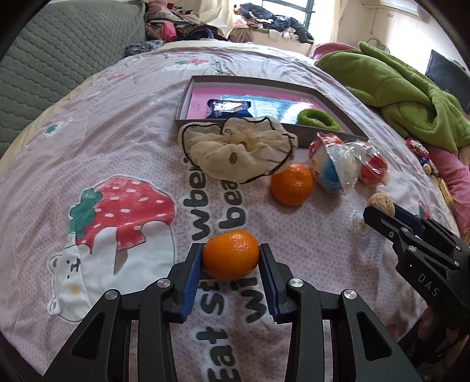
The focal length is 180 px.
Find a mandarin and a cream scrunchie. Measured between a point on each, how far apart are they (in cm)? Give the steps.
Mandarin: pixel (231, 255), depth: about 10.1 cm
Cream scrunchie: pixel (239, 153), depth: about 13.9 cm
Difference in the image plane: about 6.9 cm
Depth difference = 13.9 - 10.1 = 3.8 cm
Distance = sqrt(difference in the image plane^2 + depth difference^2) = sqrt(6.9^2 + 3.8^2) = 7.9 cm
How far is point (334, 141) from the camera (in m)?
0.155
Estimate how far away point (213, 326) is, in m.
0.100
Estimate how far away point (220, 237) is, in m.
0.111
